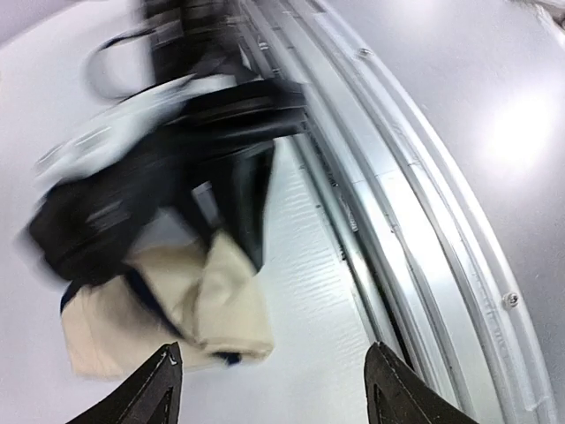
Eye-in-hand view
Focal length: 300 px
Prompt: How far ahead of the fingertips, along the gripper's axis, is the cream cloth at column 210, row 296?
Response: 0.054 metres.

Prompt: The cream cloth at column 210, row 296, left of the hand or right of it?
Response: Left.

